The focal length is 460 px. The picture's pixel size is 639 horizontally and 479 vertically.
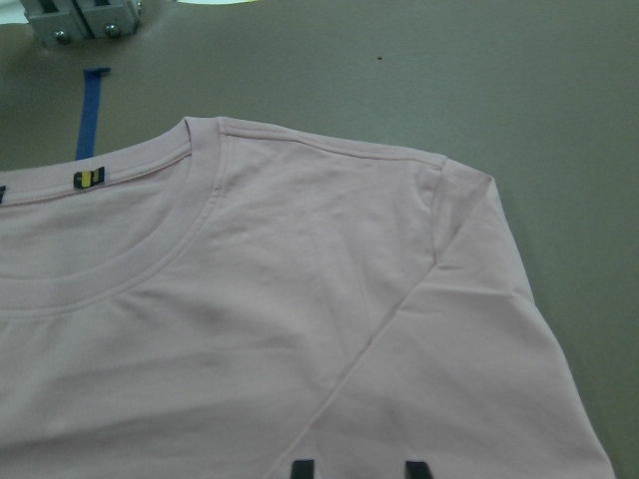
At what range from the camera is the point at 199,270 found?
23.7 centimetres

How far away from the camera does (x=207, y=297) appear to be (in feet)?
0.75

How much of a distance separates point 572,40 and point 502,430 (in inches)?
10.47

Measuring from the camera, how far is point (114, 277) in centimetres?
23.6

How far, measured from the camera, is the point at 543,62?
0.31 metres

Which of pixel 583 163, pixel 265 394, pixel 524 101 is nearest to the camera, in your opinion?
pixel 265 394

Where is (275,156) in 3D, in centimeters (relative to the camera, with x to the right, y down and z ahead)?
(-2.7, -4.8, 27.2)

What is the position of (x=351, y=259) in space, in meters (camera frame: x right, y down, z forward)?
(0.016, 0.011, 0.238)

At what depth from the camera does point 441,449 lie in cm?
19.4

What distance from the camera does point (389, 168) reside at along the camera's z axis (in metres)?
0.27

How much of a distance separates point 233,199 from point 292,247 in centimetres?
4.6

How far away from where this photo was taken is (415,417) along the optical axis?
0.658 ft

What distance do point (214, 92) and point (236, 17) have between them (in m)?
0.07

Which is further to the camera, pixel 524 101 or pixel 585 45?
pixel 585 45

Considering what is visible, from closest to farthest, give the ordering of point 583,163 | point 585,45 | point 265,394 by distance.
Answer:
1. point 265,394
2. point 583,163
3. point 585,45

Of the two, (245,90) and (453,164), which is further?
(245,90)

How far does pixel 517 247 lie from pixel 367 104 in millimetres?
126

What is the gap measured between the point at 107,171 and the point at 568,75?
295mm

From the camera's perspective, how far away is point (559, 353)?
8.36 inches

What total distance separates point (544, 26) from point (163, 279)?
0.30 meters

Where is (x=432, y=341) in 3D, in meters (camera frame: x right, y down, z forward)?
(0.052, 0.049, 0.216)

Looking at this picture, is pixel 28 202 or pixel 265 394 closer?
pixel 265 394

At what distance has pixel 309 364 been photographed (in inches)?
8.36
